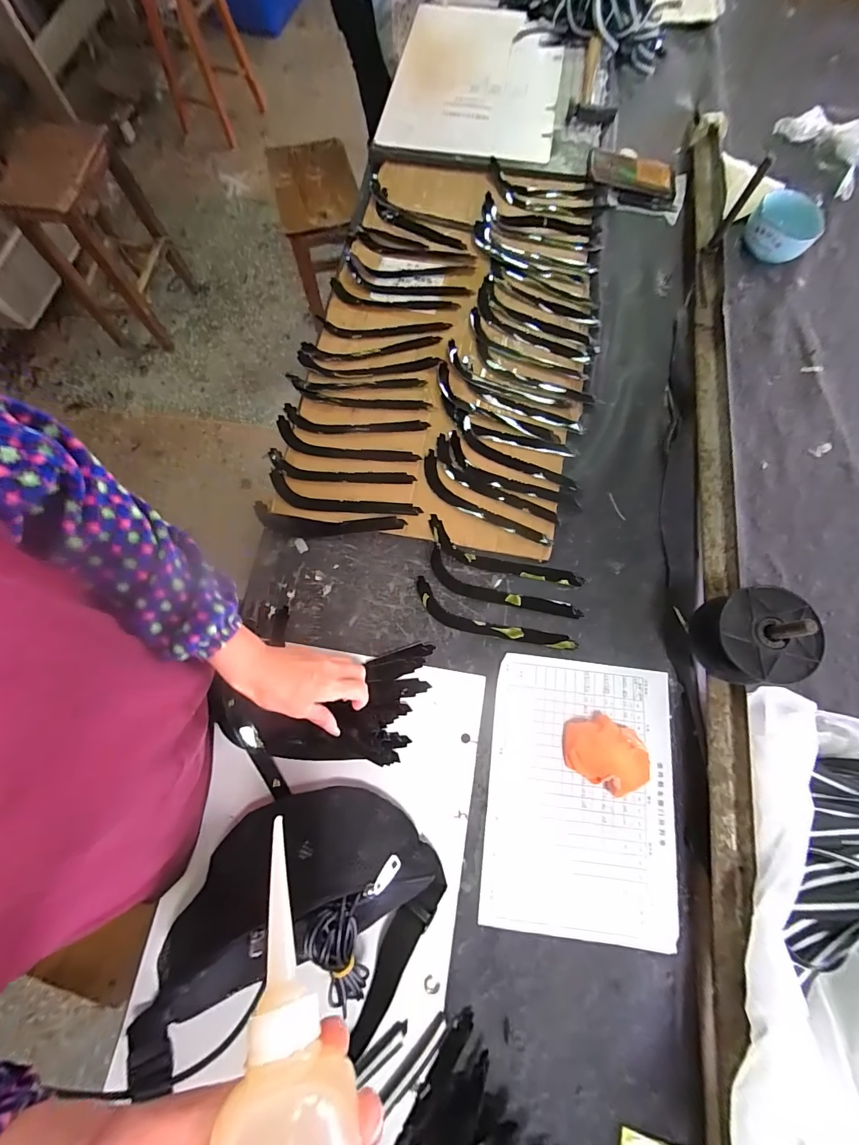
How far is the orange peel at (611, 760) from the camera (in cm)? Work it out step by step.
Opposite edges: (563, 727), (650, 778)
Real size ~ 11.2 cm
Size in the image = sqrt((650 - 563)**2 + (778 - 727)**2) = 101 px
Focal length ~ 420 px
Depth = focal length * real size / size in the image = 420 * 11.2 / 101 = 46.6 cm
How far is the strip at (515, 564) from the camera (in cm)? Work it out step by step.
Opposite edges: (429, 525), (579, 587)
Real size ~ 21.5 cm
Size in the image = sqrt((579 - 429)**2 + (587 - 525)**2) = 162 px
Depth = focal length * real size / size in the image = 420 * 21.5 / 162 = 55.7 cm
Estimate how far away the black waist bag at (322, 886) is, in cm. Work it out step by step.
Opposite edges: (396, 804), (126, 1097)
Real size ~ 38.3 cm
Size in the image = sqrt((396 - 126)**2 + (1097 - 804)**2) = 398 px
Depth = focal length * real size / size in the image = 420 * 38.3 / 398 = 40.4 cm
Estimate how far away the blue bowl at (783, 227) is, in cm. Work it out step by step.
Opposite edges: (744, 227), (824, 227)
Real size ~ 13.0 cm
Size in the image = 824 - 744 = 80 px
Depth = focal length * real size / size in the image = 420 * 13.0 / 80 = 68.2 cm
